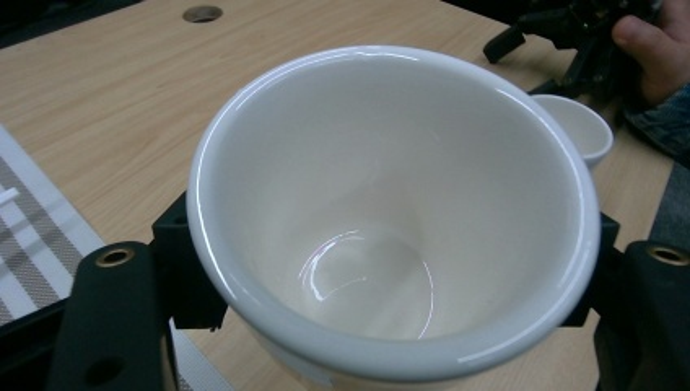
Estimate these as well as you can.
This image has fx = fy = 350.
(1) Measure how far the surface at (x=645, y=56) and the surface at (x=282, y=372) are from each other.
[A] 36.0 cm
[B] 17.4 cm
Solution: [A] 36.0 cm
(2) From the camera, how far is the surface at (x=213, y=87)?
[A] 125.4 cm
[B] 66.4 cm
[C] 35.1 cm
[D] 18.6 cm
Solution: [C] 35.1 cm
(3) Now determine: the surface at (x=127, y=33) or the surface at (x=282, y=372), which is farther from the camera?
[A] the surface at (x=282, y=372)
[B] the surface at (x=127, y=33)
Solution: [B] the surface at (x=127, y=33)
(4) What's the distance from my viewpoint to the surface at (x=645, y=56)?
[A] 76.0 cm
[B] 28.5 cm
[C] 46.5 cm
[D] 17.4 cm
Solution: [B] 28.5 cm
